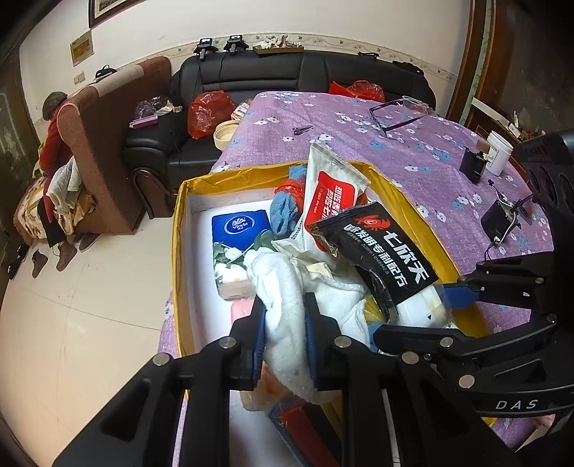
Input: Work out which of point (452, 167) and point (401, 133) is closer to the camera.
Output: point (452, 167)
Input: Work out which of point (233, 72) and point (206, 279) is closer to the camera.
Output: point (206, 279)
Input: Work out which of point (236, 163) and point (386, 80) is closer to the camera.
Output: point (236, 163)
Input: How far from point (386, 80) is point (236, 163) (cm)? Digits only.
Output: 148.1
Input: From where this photo was taken, how far away is point (156, 252) (cm)? Digits only.
Output: 109.8
Input: What distance is there between point (156, 252) and point (206, 279) (cm)? Digits only.
Output: 113.7
